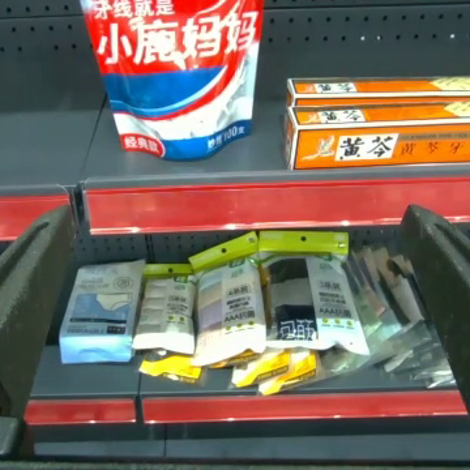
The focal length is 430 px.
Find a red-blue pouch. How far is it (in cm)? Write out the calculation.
Pixel: (174, 72)
Opposite edges: (103, 80), (255, 80)
Span in the image = 255 - 103 = 152 px
Physical span ~ 13.1 cm
Distance from the camera = focal length * physical span / span in the image = 430 * 13.1 / 152 = 37.1 cm
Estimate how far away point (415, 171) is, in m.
0.371
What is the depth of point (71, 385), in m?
0.689
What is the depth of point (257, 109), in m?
0.456
